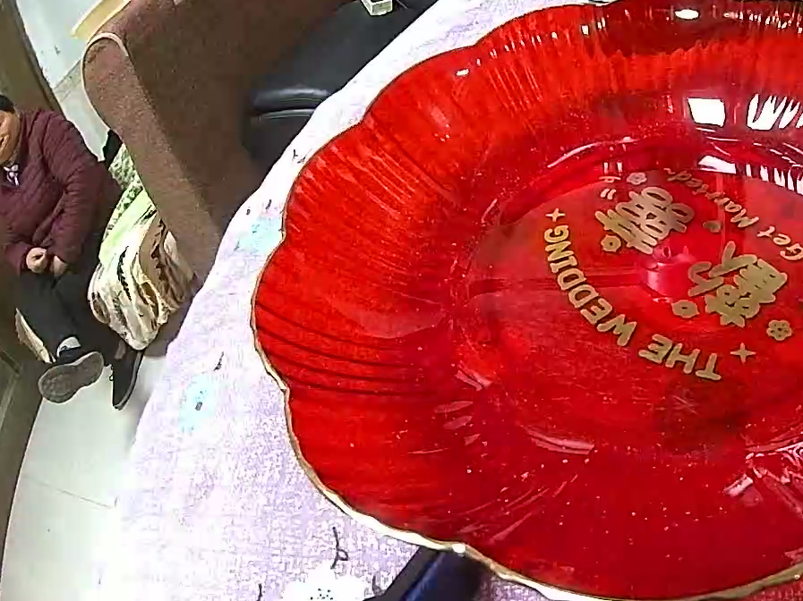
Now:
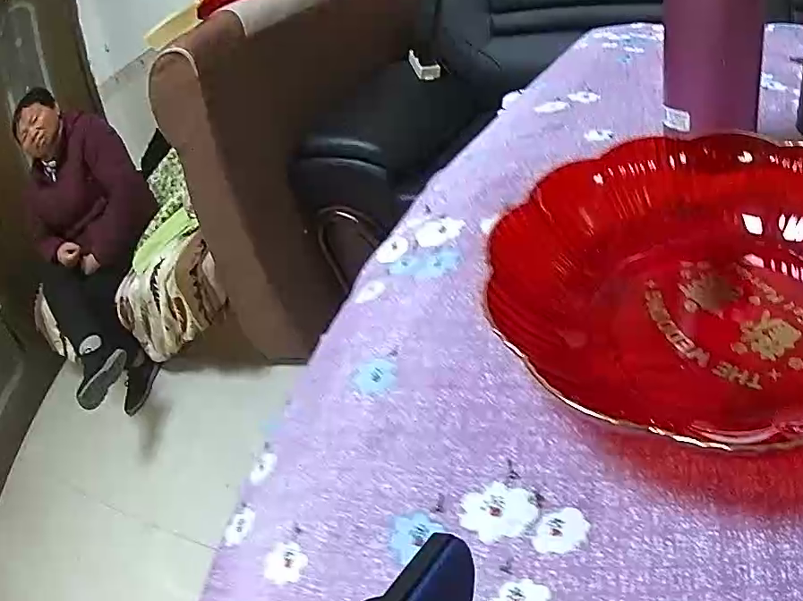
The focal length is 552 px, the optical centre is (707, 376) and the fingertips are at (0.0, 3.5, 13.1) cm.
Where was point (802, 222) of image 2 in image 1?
[784, 104]
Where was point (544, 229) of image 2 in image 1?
[384, 153]
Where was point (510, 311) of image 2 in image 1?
[317, 288]
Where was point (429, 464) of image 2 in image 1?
[244, 537]
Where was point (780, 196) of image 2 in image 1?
[747, 68]
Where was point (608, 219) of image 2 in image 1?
[486, 126]
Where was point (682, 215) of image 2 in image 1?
[601, 109]
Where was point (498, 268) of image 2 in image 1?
[304, 223]
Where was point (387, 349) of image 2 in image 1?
[213, 360]
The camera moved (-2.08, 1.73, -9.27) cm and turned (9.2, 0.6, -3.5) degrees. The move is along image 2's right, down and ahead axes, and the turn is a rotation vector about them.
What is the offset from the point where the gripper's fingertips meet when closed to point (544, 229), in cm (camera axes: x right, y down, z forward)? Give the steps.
Match in image 1: (384, 153)
Lens distortion: too large to triangulate
Depth by eye ≈ 23.8 cm
Right of the camera ≈ -7.4 cm
Down from the camera ≈ -6.7 cm
From the fingertips = (right, down, depth) − fingertips = (-7.4, -6.7, 23.8) − (0.0, 3.5, 13.1) = (-7.4, -10.2, 10.7) cm
If I closed now, would that point be between the fingertips? no
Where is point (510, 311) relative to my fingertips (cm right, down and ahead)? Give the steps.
Match in image 1: (317, 288)
Lens distortion: too large to triangulate
Depth by eye ≈ 20.0 cm
Right of the camera ≈ -7.5 cm
Down from the camera ≈ -2.5 cm
From the fingertips = (right, down, depth) − fingertips = (-7.5, -2.5, 20.0) − (0.0, 3.5, 13.1) = (-7.5, -6.0, 6.9) cm
If I closed now, would that point be between the fingertips? no
